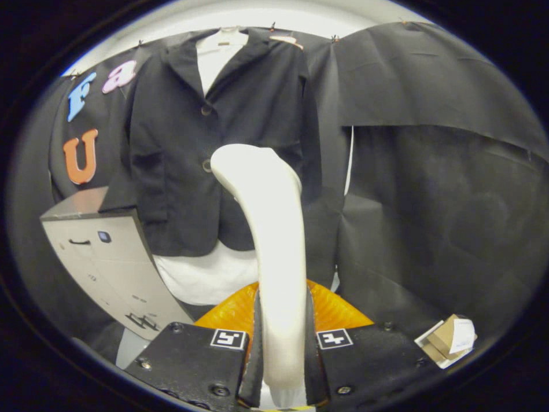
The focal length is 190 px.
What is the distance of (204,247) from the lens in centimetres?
35.9

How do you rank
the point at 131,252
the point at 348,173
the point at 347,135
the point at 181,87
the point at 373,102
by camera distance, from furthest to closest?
the point at 348,173 > the point at 347,135 > the point at 373,102 > the point at 131,252 > the point at 181,87

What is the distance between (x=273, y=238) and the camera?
119mm

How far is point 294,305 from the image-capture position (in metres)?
0.095

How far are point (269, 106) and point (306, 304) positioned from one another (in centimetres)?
38.0

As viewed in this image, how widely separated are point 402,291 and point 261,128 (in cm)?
103.8

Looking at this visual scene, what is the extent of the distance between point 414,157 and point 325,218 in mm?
650

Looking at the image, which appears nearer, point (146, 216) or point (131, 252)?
point (146, 216)

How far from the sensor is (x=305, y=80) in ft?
1.081

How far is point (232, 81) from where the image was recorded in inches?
11.50

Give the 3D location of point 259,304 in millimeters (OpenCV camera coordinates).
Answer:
(-11, 71, 102)

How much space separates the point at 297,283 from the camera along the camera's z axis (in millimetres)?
105

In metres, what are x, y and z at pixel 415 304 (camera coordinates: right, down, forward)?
(0.702, 0.577, 0.593)

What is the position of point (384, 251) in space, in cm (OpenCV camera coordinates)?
(56.1, 26.9, 81.0)

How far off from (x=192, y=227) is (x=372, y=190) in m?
0.821

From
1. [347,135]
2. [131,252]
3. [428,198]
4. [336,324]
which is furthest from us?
[347,135]

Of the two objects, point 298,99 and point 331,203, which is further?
point 331,203

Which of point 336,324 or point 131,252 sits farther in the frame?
point 131,252

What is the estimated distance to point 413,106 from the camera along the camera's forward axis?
15.66 inches

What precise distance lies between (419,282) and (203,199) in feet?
3.064

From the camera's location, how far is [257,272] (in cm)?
39.8

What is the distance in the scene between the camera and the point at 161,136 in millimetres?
287

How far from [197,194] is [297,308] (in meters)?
0.305
